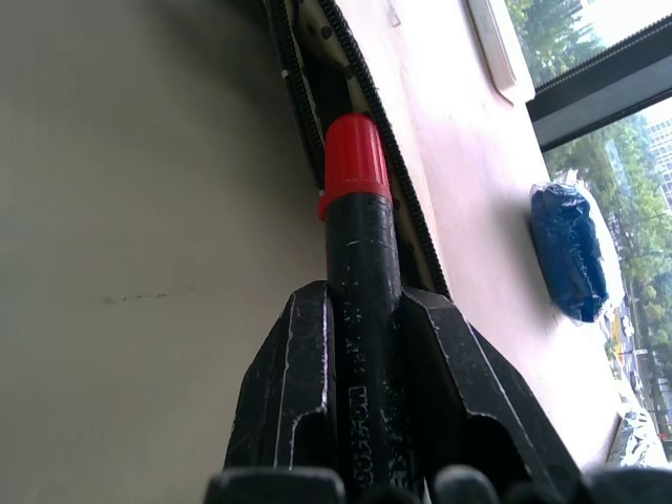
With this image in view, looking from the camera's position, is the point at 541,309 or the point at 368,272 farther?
the point at 541,309

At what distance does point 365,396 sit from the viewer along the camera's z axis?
0.07 metres

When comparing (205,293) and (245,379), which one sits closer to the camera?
(245,379)

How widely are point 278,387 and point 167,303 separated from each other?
84 millimetres

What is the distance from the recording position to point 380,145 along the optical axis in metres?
0.12

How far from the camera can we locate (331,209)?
102 millimetres

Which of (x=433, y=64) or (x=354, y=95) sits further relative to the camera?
(x=433, y=64)

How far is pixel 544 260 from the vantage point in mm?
427

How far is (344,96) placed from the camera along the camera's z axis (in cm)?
12.6

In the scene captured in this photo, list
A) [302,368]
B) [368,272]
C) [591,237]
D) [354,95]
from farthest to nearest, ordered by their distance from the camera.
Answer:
[591,237] > [354,95] > [368,272] > [302,368]

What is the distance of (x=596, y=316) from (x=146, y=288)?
0.43m

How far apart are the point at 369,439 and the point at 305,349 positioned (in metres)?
0.02

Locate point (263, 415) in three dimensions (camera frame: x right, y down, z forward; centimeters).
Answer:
(-0.9, 2.3, 5.7)

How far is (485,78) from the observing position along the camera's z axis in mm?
527

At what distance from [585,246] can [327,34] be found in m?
0.37

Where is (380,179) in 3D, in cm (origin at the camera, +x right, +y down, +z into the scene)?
(1.3, -1.9, 10.6)

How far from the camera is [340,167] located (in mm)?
107

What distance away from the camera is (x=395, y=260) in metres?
0.09

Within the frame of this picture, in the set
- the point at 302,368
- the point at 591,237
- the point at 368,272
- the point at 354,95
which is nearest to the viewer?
the point at 302,368

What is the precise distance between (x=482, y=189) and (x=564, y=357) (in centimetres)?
18.6

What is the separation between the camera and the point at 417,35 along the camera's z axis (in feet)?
1.29

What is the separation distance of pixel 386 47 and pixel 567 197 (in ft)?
0.75

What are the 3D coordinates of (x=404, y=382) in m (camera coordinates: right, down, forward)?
(0.013, 0.023, 0.072)
